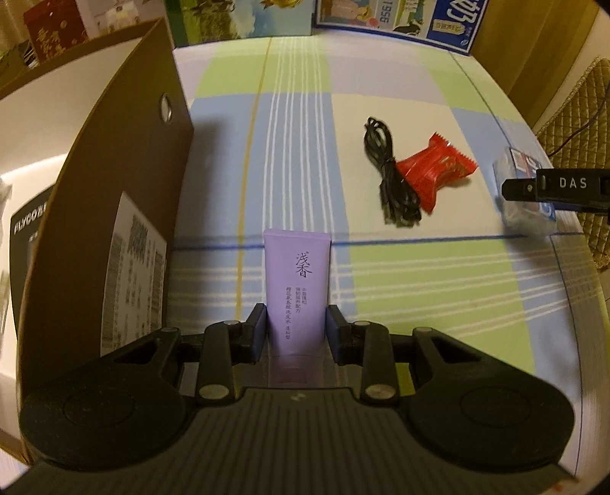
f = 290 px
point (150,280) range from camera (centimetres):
14.3
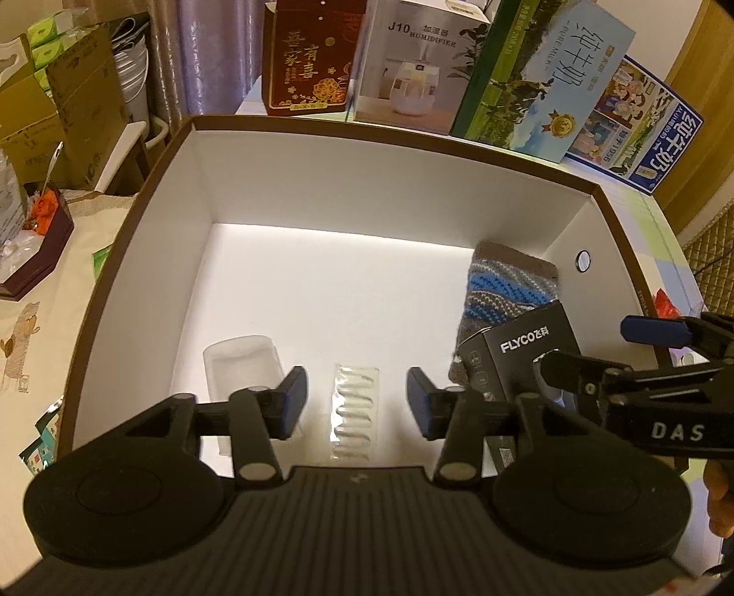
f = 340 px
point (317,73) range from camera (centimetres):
35.3
